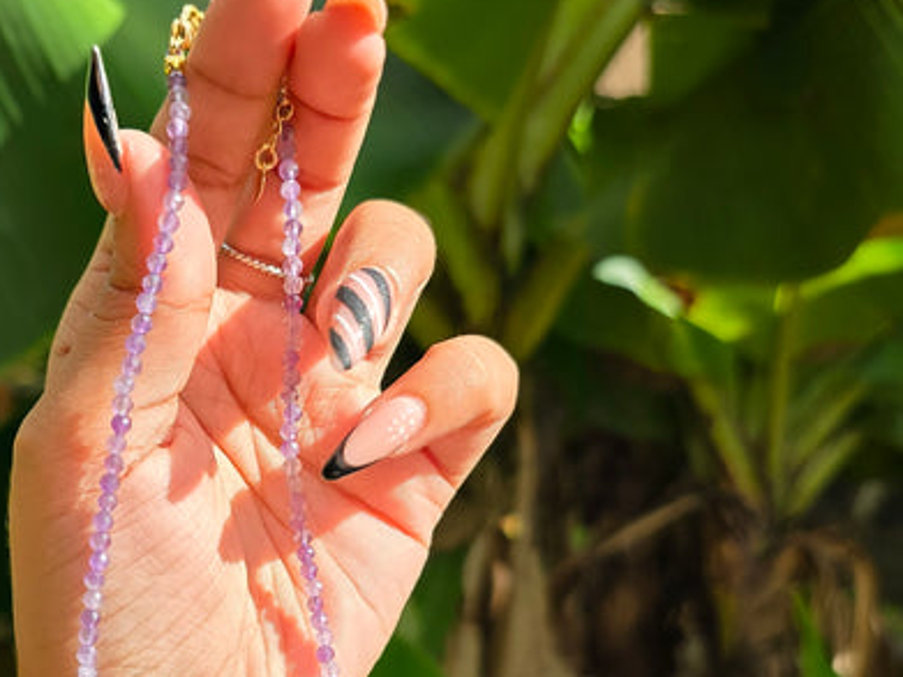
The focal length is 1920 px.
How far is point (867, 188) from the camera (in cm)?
56.7
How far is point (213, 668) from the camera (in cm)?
43.8
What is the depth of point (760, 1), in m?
0.60
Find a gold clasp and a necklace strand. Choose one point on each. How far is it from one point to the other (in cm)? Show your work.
Gold clasp: at (273, 139), depth ~ 41.1 cm
Necklace strand: at (315, 622), depth ~ 43.8 cm
Gap in the image plane ~ 10.5 cm
Depth gap = 43.8 - 41.1 = 2.7 cm
Straight-line distance = sqrt(gap in the image plane**2 + depth gap**2) = sqrt(10.5**2 + 2.7**2) = 10.8 cm
